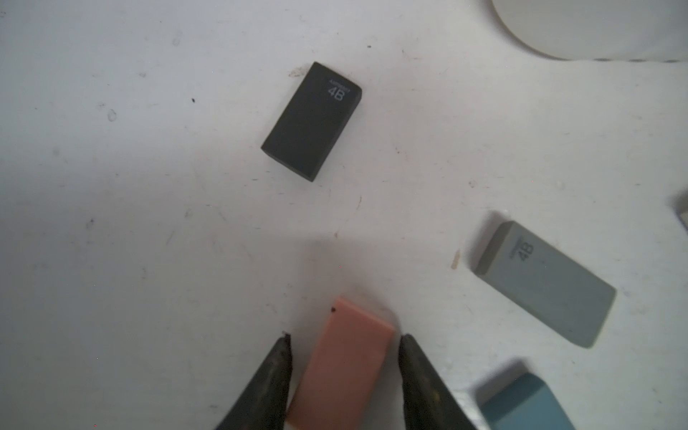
[request] Would choosing the black eraser at 299,142 be an error if the request was for whichever of the black eraser at 299,142 and the grey-blue eraser at 550,285 is further right in the image?
[reply] yes
[request] Reading the image from left to right, which do you come to first, the grey-blue eraser at 550,285 or the salmon eraser at 342,369?
[reply] the salmon eraser
